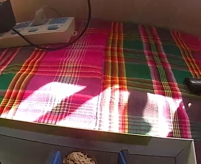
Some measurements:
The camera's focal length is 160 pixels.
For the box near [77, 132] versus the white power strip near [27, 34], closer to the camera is the box.
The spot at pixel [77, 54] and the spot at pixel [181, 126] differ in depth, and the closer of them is the spot at pixel [181, 126].
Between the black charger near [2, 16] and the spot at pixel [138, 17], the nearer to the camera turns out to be the black charger near [2, 16].
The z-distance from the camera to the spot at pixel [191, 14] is 32.6 centimeters.
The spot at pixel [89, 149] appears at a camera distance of 13.7 centimeters.
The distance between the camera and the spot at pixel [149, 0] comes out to 32.9 centimeters.
